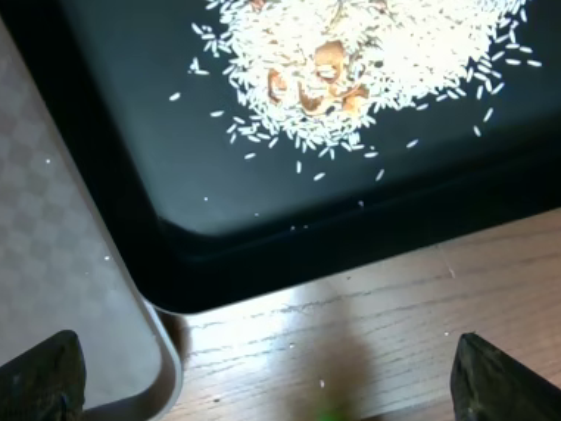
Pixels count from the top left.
Question: Which one is closer to the lens, the spot at (11, 177) or the spot at (317, 348), in this image?
Answer: The spot at (11, 177)

Question: Distance of the spot at (100, 317) from the lens?
Answer: 28.3 centimetres

Question: From the camera, how far is the spot at (159, 317)?
Answer: 28.6 centimetres

Question: Can you tell if the spot at (287, 242) is more than 10 centimetres away from the camera? Yes or no?
Answer: Yes

Question: How far away does the spot at (125, 127) sit from the point where this was shot?
Answer: 24.1 centimetres

Question: Report the depth value at the spot at (435, 386).
Answer: 31.1 centimetres

Question: How much distance lies between the spot at (159, 317) and the spot at (435, 386), point to point?
Answer: 18.0 centimetres

